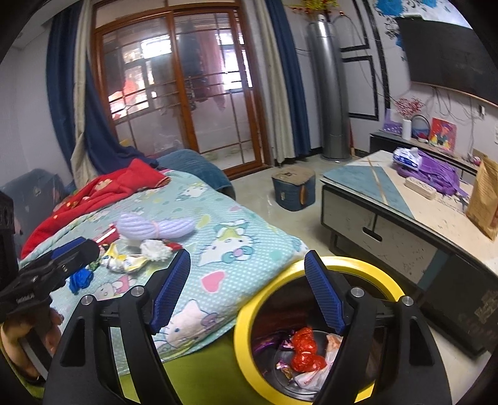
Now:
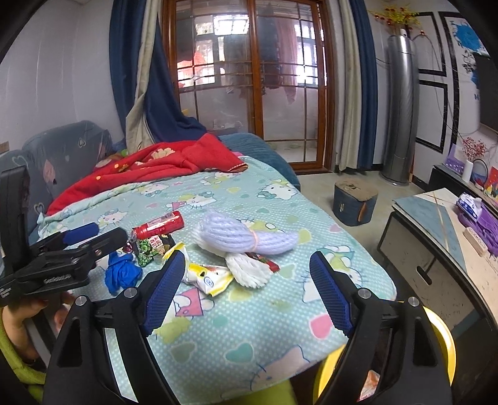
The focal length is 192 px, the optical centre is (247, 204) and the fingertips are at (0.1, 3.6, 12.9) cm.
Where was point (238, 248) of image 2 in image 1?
[143, 234]
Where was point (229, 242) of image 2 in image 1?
[135, 230]
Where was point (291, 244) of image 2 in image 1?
[188, 226]
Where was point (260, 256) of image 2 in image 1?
[165, 240]
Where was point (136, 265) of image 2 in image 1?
[88, 270]
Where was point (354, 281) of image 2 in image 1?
[244, 244]
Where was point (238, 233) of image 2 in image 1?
[139, 223]
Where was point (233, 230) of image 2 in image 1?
[135, 221]
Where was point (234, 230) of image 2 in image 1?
[136, 221]
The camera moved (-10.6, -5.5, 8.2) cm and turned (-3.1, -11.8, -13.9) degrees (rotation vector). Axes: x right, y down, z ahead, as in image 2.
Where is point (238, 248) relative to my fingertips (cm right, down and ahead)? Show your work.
In image 1: (143, 234)
Lens distortion: too large to triangulate
Depth ~ 23.3 cm
Right of the camera = (x - centre x) * depth / focal length = (238 - 247) * 23.3 / 192 = -1.1 cm
Down from the camera = (y - centre y) * depth / focal length = (248 - 204) * 23.3 / 192 = 5.3 cm
From the fingertips = (right, down, depth) - fingertips = (-1.1, 5.3, 23.3) - (0.1, 3.6, 12.9) = (-1.2, 1.7, 10.4) cm
Would closing now pinch that exact spot? no
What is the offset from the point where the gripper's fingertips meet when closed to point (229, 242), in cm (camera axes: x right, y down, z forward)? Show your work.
In image 1: (135, 230)
Lens distortion: too large to triangulate
Depth ~ 22.5 cm
Right of the camera = (x - centre x) * depth / focal length = (229 - 247) * 22.5 / 192 = -2.1 cm
Down from the camera = (y - centre y) * depth / focal length = (242 - 204) * 22.5 / 192 = 4.5 cm
From the fingertips = (right, down, depth) - fingertips = (-2.1, 4.5, 22.5) - (0.1, 3.6, 12.9) = (-2.2, 0.9, 9.6) cm
Would closing now pinch that exact spot? no
